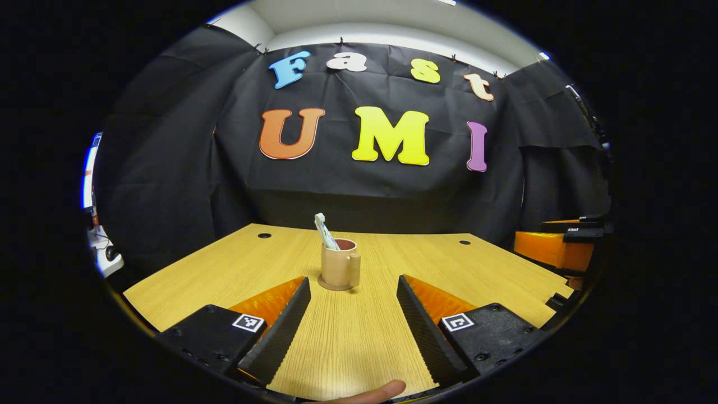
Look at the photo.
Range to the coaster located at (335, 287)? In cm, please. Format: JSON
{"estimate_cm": 33.2}
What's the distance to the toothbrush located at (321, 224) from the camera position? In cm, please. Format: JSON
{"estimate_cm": 34.4}
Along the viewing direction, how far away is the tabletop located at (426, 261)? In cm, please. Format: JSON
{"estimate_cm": 47.9}
